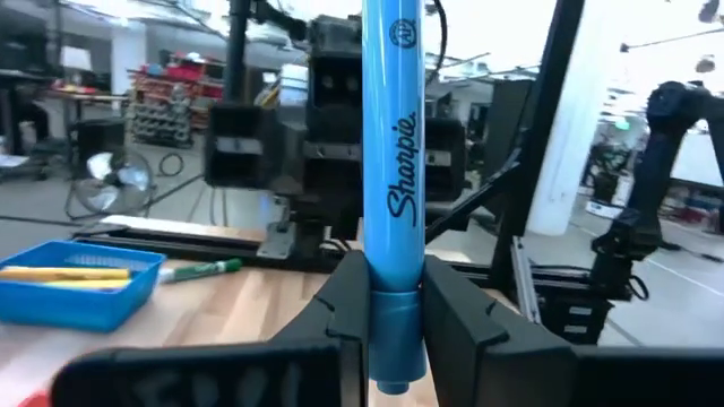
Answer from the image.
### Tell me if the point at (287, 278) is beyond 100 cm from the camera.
No

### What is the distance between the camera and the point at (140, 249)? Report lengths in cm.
59.2

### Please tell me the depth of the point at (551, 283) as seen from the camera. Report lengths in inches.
27.1

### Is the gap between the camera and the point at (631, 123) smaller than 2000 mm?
No

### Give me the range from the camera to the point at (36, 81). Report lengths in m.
3.220

